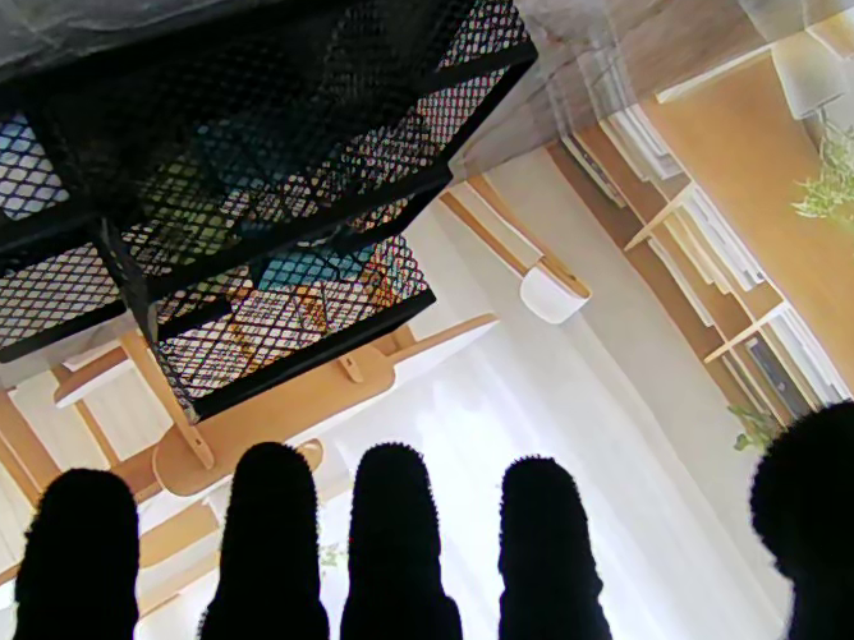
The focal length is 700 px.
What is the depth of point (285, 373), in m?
0.253
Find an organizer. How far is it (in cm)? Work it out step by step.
Position in the image: (255, 248)
Endpoints: (162, 36), (274, 384)
Size in the image = √((274 - 162)² + (384 - 36)²) = 366 px
Actual size ≈ 11.2 cm
Depth = focal length × actual size / size in the image = 700 × 11.2 / 366 = 21.4 cm
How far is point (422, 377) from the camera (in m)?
0.507
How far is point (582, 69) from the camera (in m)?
0.440
